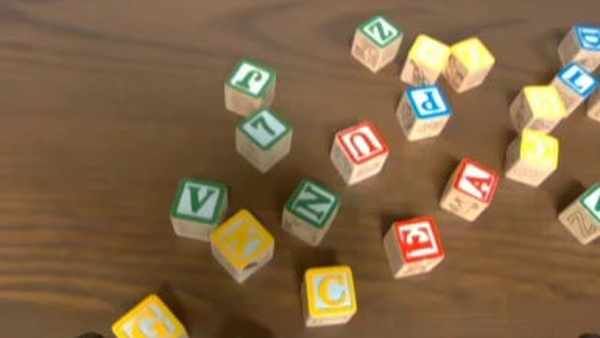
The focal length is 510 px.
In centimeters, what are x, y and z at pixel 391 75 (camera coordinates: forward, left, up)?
(44.3, -8.1, 8.2)

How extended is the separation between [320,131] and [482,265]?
16.1 cm

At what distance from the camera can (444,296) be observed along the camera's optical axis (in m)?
0.35

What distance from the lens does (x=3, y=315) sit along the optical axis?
0.32m

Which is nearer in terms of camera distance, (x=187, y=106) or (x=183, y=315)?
(x=183, y=315)

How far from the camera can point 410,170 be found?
1.298 ft

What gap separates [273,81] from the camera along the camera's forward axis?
0.39 m

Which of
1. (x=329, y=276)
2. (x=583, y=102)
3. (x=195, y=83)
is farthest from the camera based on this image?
(x=583, y=102)

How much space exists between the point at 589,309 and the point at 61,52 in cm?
45.3

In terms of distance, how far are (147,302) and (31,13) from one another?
284 millimetres

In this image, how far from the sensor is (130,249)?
1.133 ft

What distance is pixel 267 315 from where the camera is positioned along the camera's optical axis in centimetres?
33.1

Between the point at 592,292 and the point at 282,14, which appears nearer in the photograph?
the point at 592,292

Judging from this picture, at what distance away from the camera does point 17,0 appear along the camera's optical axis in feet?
1.46

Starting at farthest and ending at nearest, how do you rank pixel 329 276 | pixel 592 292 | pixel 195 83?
pixel 195 83, pixel 592 292, pixel 329 276

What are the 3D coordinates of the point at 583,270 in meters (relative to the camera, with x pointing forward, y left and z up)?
(0.366, -0.215, -0.077)

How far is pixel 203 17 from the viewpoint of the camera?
455 millimetres

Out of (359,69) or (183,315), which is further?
(359,69)

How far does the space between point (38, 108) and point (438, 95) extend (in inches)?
12.05

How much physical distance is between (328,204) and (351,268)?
50 millimetres

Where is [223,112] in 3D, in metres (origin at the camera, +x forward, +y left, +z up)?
(0.407, 0.059, 0.044)

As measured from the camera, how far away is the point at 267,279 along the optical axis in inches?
13.50

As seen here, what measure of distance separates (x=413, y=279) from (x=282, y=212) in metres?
0.10
